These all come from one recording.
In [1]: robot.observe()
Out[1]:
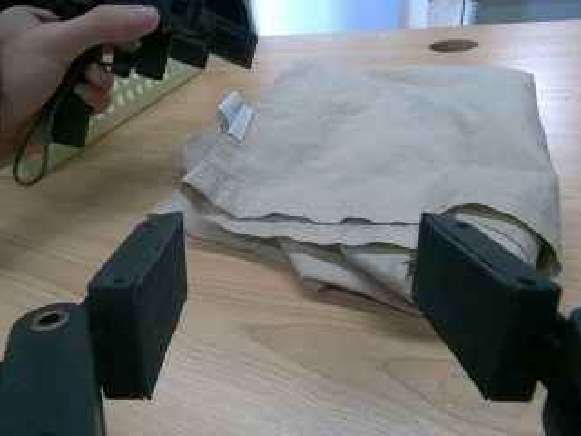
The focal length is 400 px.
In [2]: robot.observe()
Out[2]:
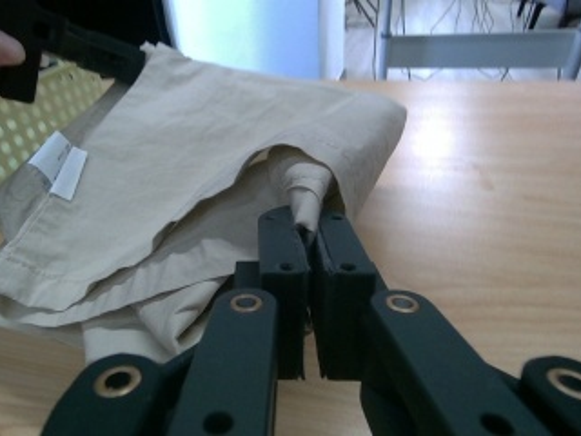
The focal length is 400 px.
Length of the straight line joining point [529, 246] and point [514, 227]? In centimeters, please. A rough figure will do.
About 2 cm apart.

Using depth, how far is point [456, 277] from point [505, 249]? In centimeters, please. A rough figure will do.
Somewhere around 4 cm.

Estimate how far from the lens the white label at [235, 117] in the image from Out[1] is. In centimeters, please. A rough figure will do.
Roughly 25 cm.

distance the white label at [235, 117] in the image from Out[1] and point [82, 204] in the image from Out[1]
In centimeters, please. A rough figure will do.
approx 13 cm

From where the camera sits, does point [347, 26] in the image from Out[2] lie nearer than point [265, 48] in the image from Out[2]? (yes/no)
No

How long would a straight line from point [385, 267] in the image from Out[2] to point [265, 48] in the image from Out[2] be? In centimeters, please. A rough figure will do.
Approximately 178 cm.

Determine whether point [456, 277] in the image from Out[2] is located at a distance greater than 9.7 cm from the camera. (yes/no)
Yes

